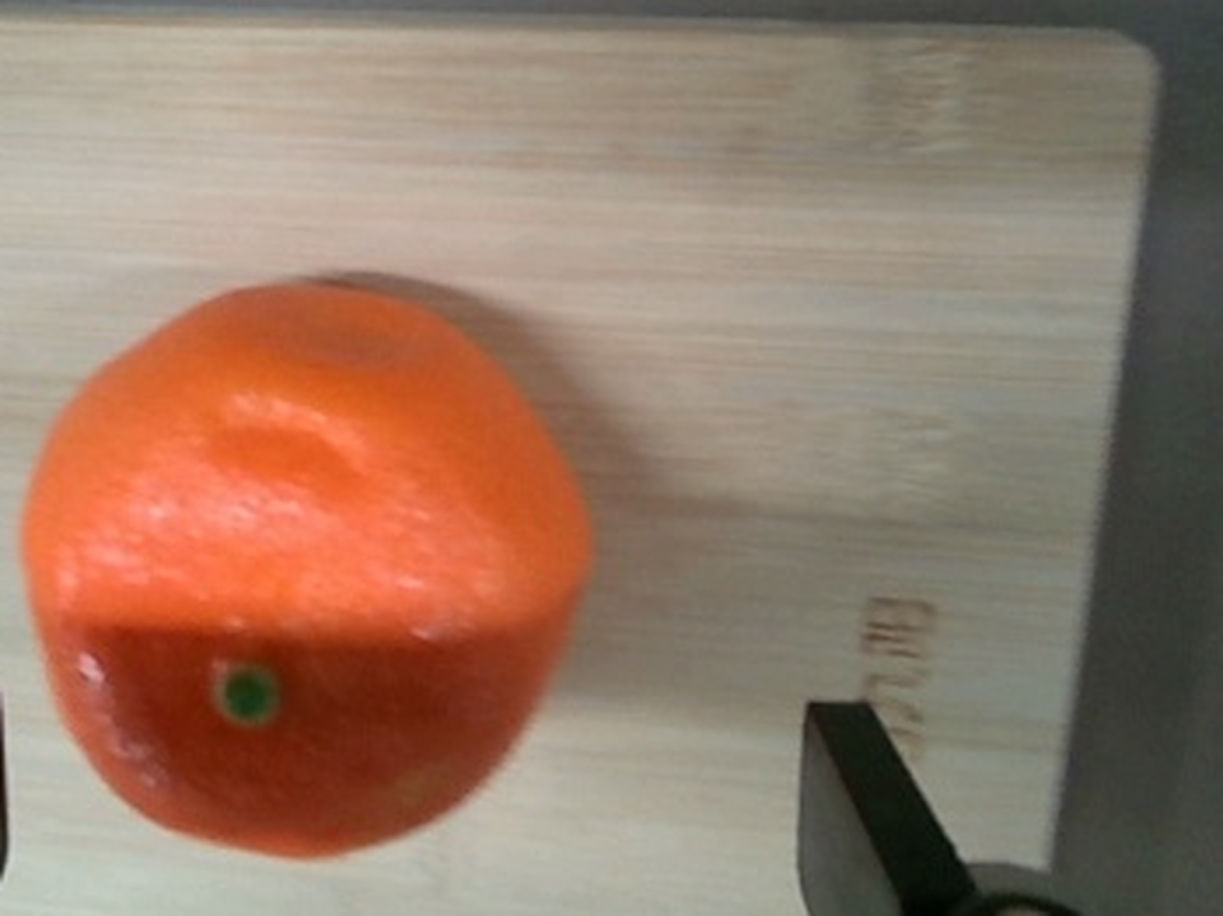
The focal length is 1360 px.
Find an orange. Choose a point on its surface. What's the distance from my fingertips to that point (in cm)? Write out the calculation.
Where the fingertips would meet: pixel (404, 775), depth ~ 16.4 cm
Orange: pixel (305, 526), depth ~ 16.1 cm
Ahead = object depth - fingertip depth = 16.1 - 16.4 = -0.3 cm
Right of the fingertips ~ -1.2 cm
Down from the fingertips ~ -3.1 cm
Distance = sqrt(ahead**2 + right**2 + down**2) = sqrt((-0.3)**2 + (-1.2)**2 + (-3.1)**2) = 3.3 cm
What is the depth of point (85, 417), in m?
0.174
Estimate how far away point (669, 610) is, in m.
0.213
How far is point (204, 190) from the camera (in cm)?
20.7
